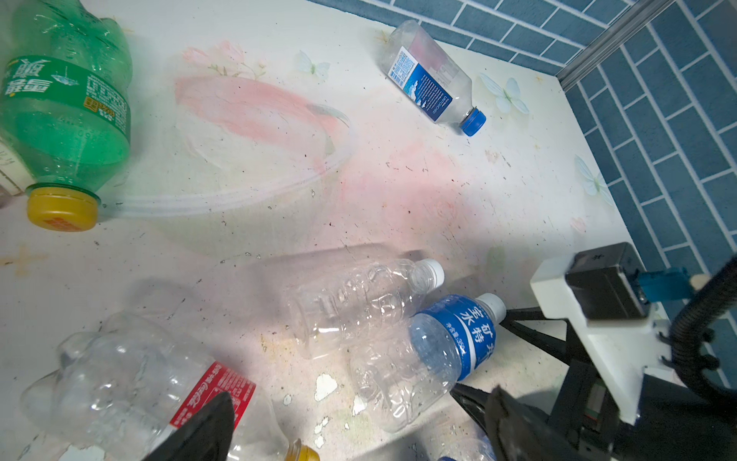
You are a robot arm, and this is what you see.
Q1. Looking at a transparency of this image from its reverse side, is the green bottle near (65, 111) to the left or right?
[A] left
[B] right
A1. B

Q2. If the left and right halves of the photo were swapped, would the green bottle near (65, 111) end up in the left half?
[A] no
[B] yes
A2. A

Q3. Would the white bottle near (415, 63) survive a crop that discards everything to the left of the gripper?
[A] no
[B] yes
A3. B

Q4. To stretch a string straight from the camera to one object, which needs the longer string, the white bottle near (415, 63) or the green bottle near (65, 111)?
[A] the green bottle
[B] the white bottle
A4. B

